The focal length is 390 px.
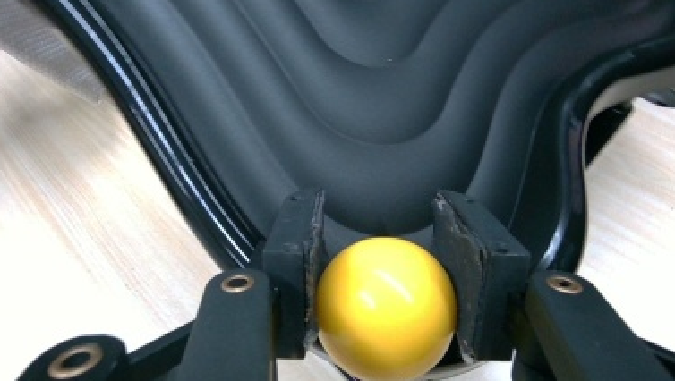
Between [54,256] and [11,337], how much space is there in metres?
0.051

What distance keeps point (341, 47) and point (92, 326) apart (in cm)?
21.0

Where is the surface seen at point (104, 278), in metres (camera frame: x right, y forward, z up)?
(-0.145, 0.243, -0.055)

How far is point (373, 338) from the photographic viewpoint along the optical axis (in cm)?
7.5

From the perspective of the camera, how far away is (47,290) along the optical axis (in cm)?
24.3

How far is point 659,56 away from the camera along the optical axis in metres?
0.134

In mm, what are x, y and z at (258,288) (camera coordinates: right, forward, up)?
(-14, 67, -17)

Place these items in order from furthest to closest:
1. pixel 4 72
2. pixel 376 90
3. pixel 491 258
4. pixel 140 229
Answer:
pixel 4 72 > pixel 140 229 > pixel 376 90 > pixel 491 258

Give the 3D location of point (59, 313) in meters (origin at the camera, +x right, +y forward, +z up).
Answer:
(-0.166, 0.233, -0.074)

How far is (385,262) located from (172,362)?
0.043 meters

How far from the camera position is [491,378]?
192mm

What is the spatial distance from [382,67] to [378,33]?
17 mm

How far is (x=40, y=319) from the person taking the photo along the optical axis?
0.233 m

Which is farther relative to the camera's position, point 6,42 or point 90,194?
point 90,194

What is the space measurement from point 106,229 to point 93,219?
0.015m

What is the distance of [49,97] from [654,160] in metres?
0.474

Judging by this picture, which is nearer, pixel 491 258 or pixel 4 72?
pixel 491 258

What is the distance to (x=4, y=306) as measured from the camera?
9.42 inches

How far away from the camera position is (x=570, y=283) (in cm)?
6.8

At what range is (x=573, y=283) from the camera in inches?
2.67

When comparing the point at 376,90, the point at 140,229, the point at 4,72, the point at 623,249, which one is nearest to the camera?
the point at 376,90

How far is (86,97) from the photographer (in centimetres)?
27.0

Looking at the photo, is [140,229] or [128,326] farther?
[140,229]
